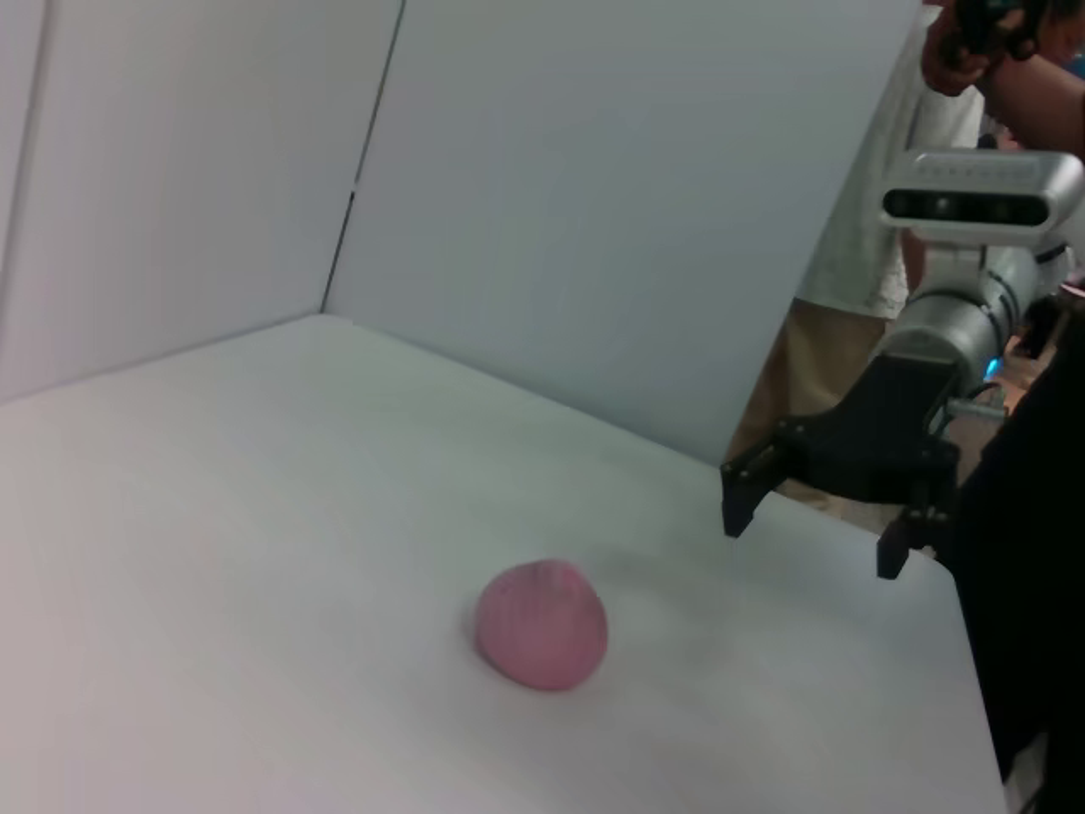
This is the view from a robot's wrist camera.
For the peach, the width is 6.3 centimetres.
